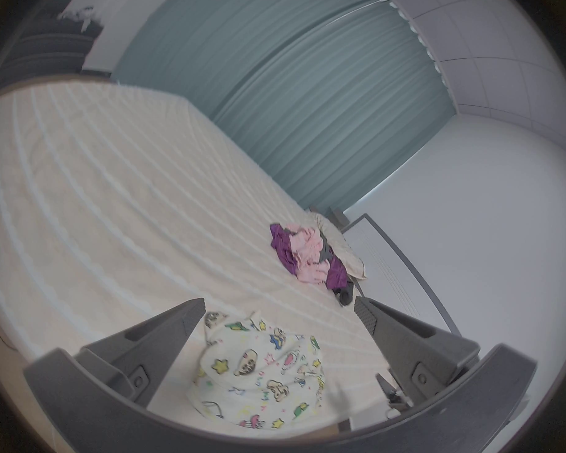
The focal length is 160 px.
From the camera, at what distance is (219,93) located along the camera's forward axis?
1.171 meters

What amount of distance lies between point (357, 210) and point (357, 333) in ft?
4.613

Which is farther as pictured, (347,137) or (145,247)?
(347,137)

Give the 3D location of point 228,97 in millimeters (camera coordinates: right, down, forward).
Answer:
(-507, -1215, 1201)

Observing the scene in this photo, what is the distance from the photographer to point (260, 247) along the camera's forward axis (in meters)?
0.532

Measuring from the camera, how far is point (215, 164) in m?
0.654

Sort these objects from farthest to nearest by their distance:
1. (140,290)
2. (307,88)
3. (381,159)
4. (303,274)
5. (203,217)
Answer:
(381,159) → (307,88) → (303,274) → (203,217) → (140,290)

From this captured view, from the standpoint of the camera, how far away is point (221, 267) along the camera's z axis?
1.145 feet

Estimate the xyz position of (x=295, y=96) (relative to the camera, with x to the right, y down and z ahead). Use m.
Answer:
(0.128, -1.210, 1.225)

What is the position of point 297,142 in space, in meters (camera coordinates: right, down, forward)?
(0.148, -0.833, 1.477)

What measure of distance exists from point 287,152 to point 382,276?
1415mm

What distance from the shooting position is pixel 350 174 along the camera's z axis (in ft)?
5.550

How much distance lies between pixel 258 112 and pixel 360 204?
149.8cm

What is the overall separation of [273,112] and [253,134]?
285mm

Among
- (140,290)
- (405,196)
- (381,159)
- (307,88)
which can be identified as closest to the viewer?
(140,290)

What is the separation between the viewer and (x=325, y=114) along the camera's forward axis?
132.1 centimetres

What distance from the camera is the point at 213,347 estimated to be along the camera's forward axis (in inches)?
7.20

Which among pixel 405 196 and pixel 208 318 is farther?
pixel 405 196

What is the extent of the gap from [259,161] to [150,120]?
46.83 inches

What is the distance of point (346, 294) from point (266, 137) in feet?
4.841

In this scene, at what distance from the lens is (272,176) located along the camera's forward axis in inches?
65.13

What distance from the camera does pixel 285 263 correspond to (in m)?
0.575

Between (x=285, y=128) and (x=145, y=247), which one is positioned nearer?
(x=145, y=247)
